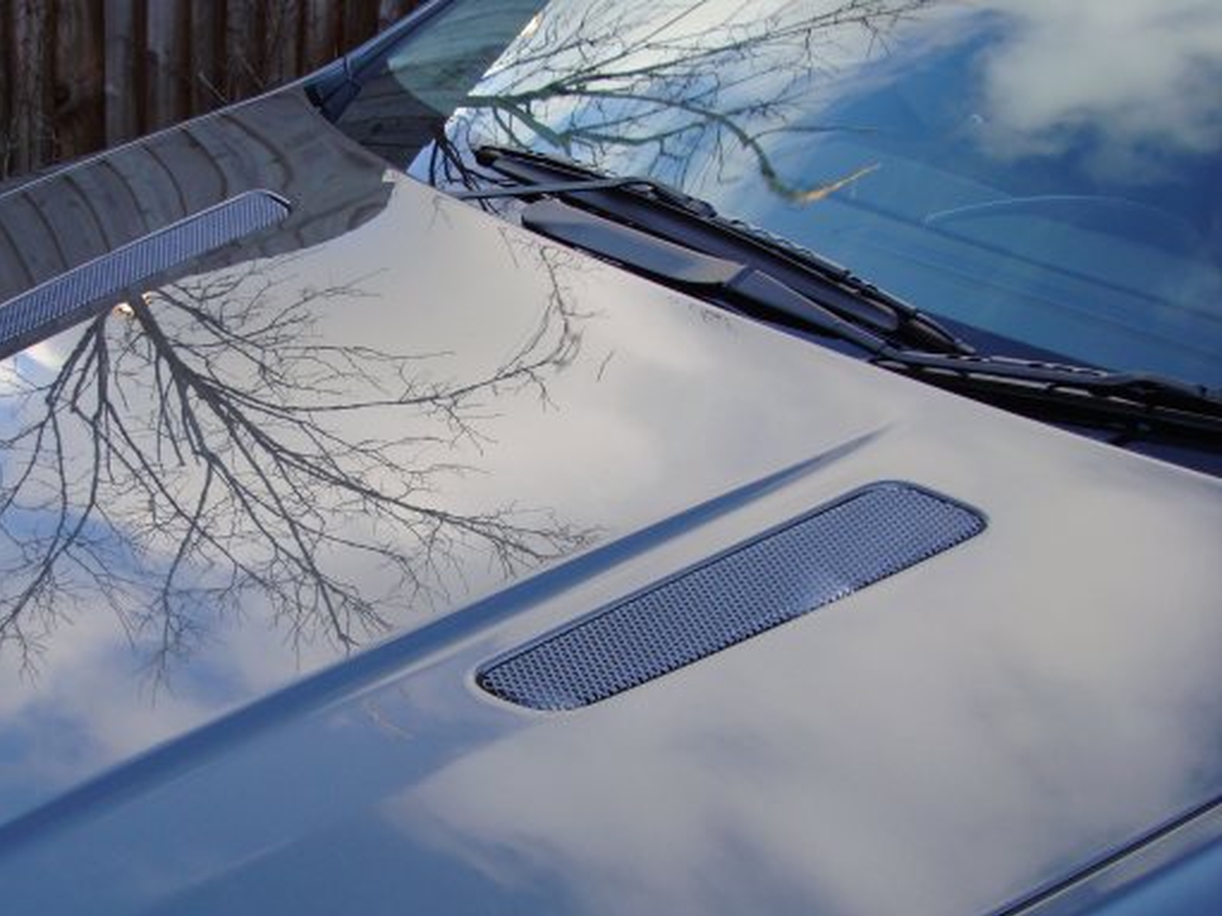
Depth estimate for the mesh vent insert at (735, 599), please.
around 1.87 metres

How wide must the gripper open to fit around the wiper blade at (725, 242)?
around 0.03 metres

Tell me the distance from the viewpoint to the wiper blade at (725, 242).
around 2.25 metres

